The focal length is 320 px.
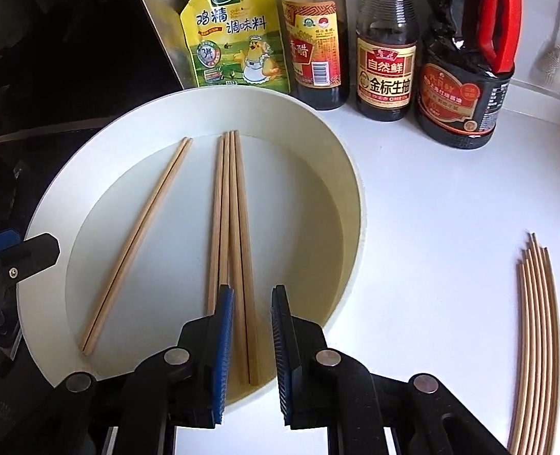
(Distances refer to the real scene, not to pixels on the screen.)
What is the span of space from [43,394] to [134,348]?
0.476 ft

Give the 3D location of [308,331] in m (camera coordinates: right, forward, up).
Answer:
(0.009, 0.092, -0.031)

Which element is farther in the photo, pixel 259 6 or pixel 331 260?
pixel 259 6

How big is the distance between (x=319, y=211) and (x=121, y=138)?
0.216 metres

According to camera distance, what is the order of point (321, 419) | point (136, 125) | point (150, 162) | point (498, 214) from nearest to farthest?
point (321, 419), point (498, 214), point (136, 125), point (150, 162)

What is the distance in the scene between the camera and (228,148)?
298 mm

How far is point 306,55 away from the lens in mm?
287

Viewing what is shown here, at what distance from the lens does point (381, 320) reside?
0.741 ft

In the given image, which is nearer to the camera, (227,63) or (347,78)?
(347,78)

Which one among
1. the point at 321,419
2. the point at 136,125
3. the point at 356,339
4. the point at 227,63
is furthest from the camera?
the point at 227,63

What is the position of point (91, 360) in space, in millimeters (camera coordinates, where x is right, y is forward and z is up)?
(-154, 210, -112)

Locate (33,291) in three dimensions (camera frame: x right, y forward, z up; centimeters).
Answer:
(-21.0, 20.6, -5.6)

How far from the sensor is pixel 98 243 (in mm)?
271

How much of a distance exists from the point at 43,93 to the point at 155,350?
0.469 m

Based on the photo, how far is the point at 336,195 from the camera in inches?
9.84

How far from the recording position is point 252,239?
0.250 m

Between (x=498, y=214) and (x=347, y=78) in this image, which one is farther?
(x=347, y=78)

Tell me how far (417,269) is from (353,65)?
0.233m

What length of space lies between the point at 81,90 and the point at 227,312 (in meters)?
0.449

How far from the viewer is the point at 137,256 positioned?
10.12 inches

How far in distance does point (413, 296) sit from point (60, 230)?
0.329 meters

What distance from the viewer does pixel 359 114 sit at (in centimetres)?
34.4

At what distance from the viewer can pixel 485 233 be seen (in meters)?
0.246
